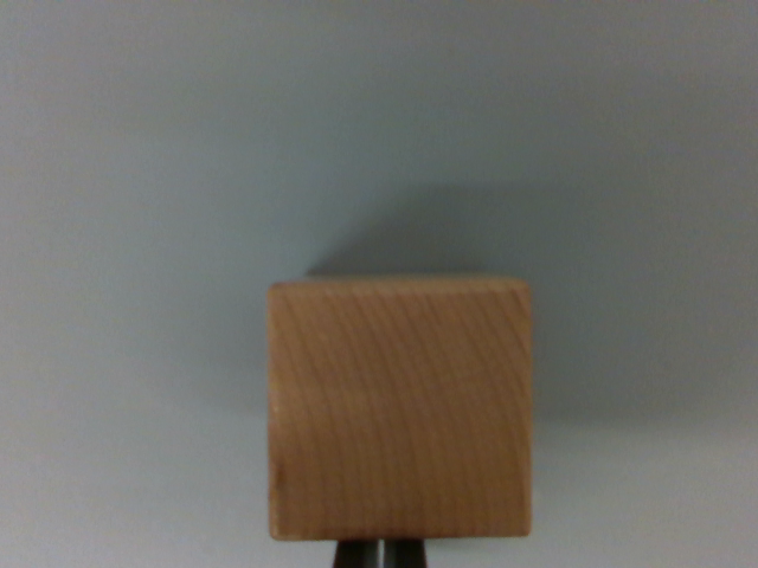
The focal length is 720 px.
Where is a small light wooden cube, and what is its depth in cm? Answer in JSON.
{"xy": [400, 375], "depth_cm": 11.5}
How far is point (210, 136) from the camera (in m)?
0.158
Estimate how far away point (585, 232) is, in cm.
16.0
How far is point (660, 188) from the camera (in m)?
0.159
